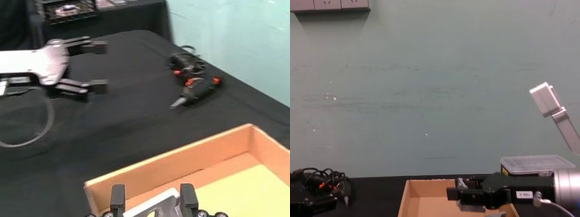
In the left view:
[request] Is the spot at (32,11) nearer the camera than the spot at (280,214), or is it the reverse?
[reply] Of the spot at (32,11) and the spot at (280,214), the camera is closer to the spot at (280,214).
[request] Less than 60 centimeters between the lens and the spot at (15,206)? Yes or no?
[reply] Yes.
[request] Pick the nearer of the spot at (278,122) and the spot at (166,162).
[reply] Between the spot at (278,122) and the spot at (166,162), the one more in the foreground is the spot at (166,162).
